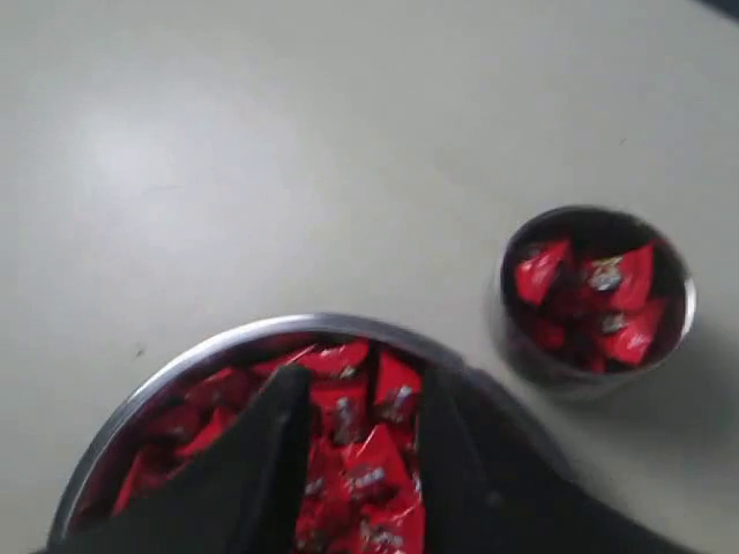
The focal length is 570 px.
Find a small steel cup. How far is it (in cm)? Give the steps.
Pixel: (602, 230)
Opposite edges: (546, 213), (629, 380)
Size in the image = √((629 − 546)² + (380 − 213)²) = 186 px
Real size ≈ 6.6 cm
Depth = focal length × real size / size in the image = 570 × 6.6 / 186 = 20.2 cm
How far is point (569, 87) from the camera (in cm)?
31.5
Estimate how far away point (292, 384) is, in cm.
10.3
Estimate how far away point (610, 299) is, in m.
0.21
